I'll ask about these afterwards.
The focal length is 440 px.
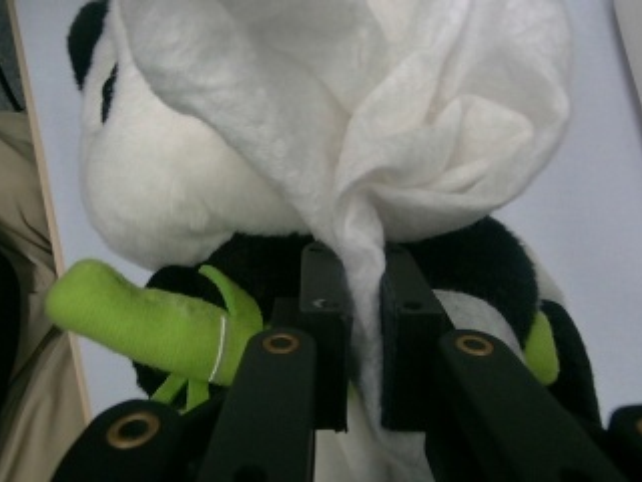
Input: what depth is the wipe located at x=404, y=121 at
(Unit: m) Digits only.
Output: 0.091
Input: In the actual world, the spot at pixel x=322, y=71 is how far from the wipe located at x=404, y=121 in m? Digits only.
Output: 0.021
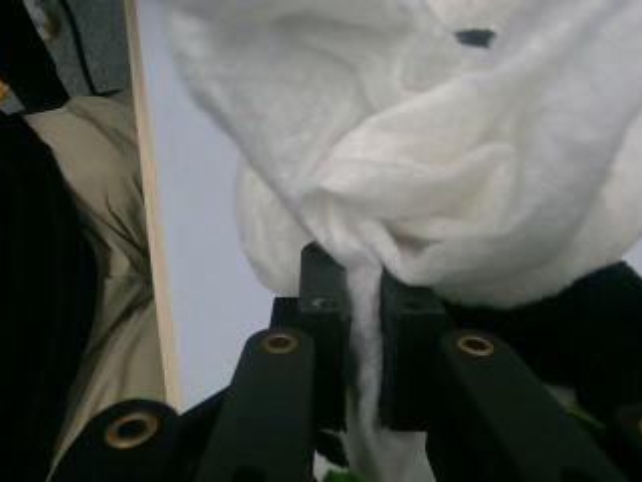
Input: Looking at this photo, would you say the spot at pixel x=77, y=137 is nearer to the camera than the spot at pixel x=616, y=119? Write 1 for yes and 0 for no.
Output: 0
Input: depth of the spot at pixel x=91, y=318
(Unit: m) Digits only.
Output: 0.341
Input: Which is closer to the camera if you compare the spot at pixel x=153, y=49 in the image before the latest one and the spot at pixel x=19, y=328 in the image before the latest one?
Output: spot at pixel x=153, y=49 in the image before the latest one
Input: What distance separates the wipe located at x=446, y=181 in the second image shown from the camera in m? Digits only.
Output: 0.087
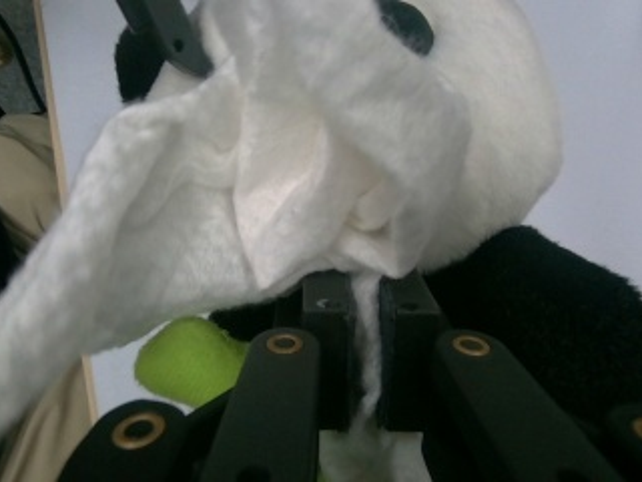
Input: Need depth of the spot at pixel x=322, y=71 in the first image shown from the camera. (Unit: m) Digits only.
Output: 0.095
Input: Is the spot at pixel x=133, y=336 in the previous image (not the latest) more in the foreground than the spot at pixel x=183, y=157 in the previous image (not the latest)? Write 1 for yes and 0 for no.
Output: 0
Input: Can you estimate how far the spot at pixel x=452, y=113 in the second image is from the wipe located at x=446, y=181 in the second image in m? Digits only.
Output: 0.014
